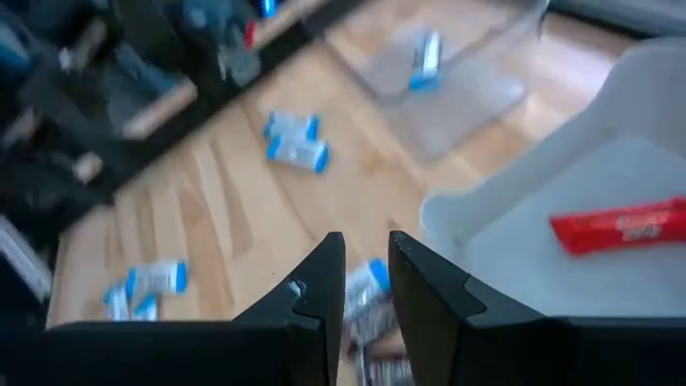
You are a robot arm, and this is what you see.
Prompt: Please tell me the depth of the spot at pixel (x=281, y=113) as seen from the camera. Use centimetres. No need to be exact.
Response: 49 cm.

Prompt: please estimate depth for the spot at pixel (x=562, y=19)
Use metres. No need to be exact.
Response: 0.36 m.

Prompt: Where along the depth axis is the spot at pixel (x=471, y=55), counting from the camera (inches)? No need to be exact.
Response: 10 in.

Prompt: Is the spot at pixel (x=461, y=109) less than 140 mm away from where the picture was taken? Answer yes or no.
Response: No.

